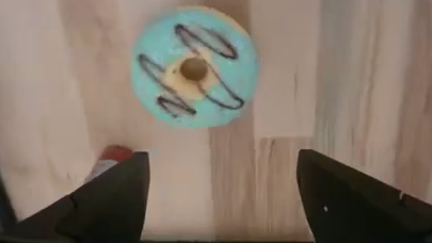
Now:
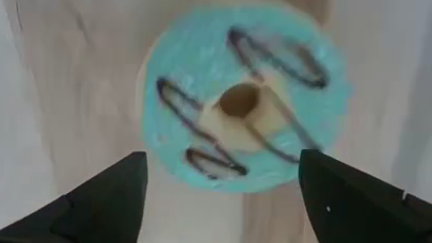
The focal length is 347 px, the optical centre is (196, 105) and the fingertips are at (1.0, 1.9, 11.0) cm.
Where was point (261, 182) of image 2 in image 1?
[205, 119]
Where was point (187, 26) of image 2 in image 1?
[153, 24]
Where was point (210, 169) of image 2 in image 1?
[173, 110]
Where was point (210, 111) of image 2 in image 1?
[171, 73]
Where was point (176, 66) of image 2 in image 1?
[148, 47]
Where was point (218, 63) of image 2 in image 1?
[171, 45]
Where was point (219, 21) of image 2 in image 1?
[171, 21]
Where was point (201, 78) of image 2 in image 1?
[162, 53]
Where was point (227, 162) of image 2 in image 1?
[183, 106]
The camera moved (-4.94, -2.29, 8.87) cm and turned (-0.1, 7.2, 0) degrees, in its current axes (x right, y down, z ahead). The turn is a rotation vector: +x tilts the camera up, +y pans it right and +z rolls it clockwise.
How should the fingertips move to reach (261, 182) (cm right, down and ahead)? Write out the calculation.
In image 1: (205, 119)
Lens distortion: small
Without the rotation = (205, 119) rotated by (0.1, -7.2, 0) degrees = (161, 118)
Parallax in x = 161 - 261 = -100 px
Pixels from centre = 161 - 196 = -35 px
Depth = (focal length * move right - pixels from centre * move ahead) / parallax = (347 * (-4.94) - (-35) * 8.87) / (-100) = (-1714.18 - (-310.45)) / (-100) = -1403.73 / (-100) = 14.0 cm
Right of the camera = (x - centre x) * depth / focal length = (261 - 196) * 14.0 / 347 = 2.6 cm
Down from the camera = (y - centre y) * depth / focal length = (182 - 105) * 14.0 / 347 = 3.1 cm
From the fingertips = (right, down, depth) - fingertips = (2.6, 3.1, 14.0) - (1.0, 1.9, 11.0) = (1.6, 1.2, 3.0) cm
Between the fingers? no
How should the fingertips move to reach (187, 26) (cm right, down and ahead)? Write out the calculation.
In image 1: (153, 24)
Lens distortion: small
Without the rotation = (153, 24) rotated by (0.1, -7.2, 0) degrees = (108, 21)
Parallax in x = 108 - 187 = -79 px
Pixels from centre = 108 - 196 = -88 px
Depth = (focal length * move right - pixels from centre * move ahead) / parallax = (347 * (-4.94) - (-88) * 8.87) / (-79) = (-1714.18 - (-780.56)) / (-79) = -933.62 / (-79) = 11.8 cm
Right of the camera = (x - centre x) * depth / focal length = (187 - 196) * 11.8 / 347 = -0.3 cm
Down from the camera = (y - centre y) * depth / focal length = (26 - 105) * 11.8 / 347 = -2.7 cm
From the fingertips = (right, down, depth) - fingertips = (-0.3, -2.7, 11.8) - (1.0, 1.9, 11.0) = (-1.3, -4.6, 0.8) cm
Between the fingers? no
